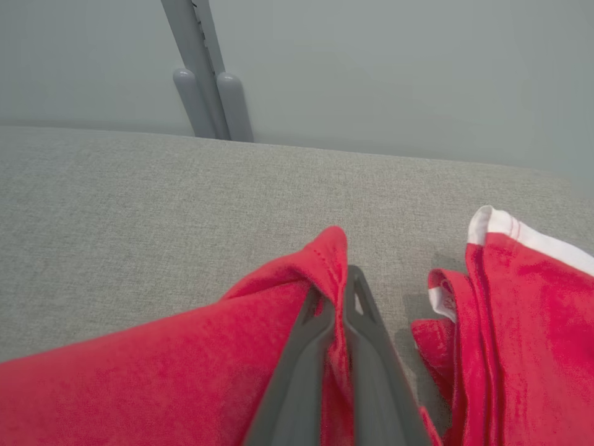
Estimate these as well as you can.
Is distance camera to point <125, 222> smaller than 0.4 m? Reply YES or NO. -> YES
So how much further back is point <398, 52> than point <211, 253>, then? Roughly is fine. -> Something like 0.25 m.
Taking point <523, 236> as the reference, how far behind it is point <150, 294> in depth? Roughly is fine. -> Depth difference is 0.05 m.
